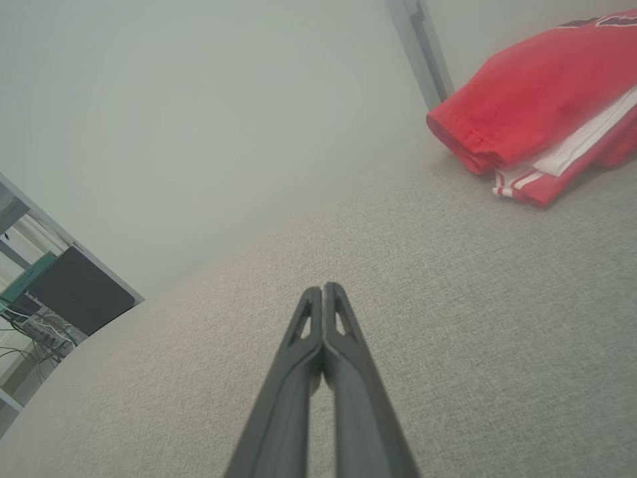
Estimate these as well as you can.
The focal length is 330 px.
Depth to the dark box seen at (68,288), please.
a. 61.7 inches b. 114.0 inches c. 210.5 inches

a

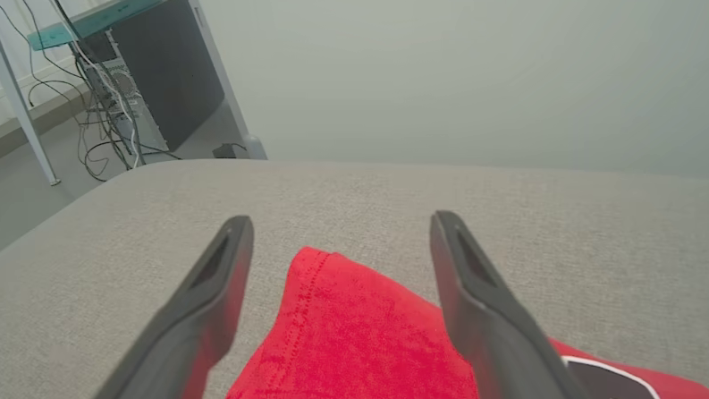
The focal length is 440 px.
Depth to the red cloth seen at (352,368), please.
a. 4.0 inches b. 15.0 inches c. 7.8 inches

c

